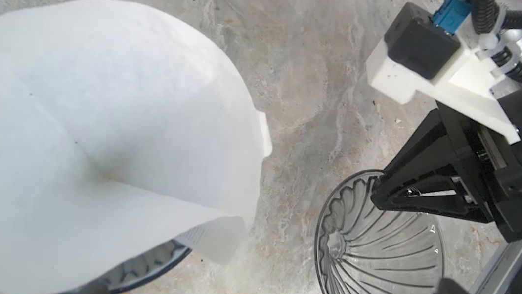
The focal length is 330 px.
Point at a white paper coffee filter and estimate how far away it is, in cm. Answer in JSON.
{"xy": [93, 149], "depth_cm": 16.7}
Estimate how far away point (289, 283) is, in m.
0.293
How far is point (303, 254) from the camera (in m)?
0.305
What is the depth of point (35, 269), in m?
0.096
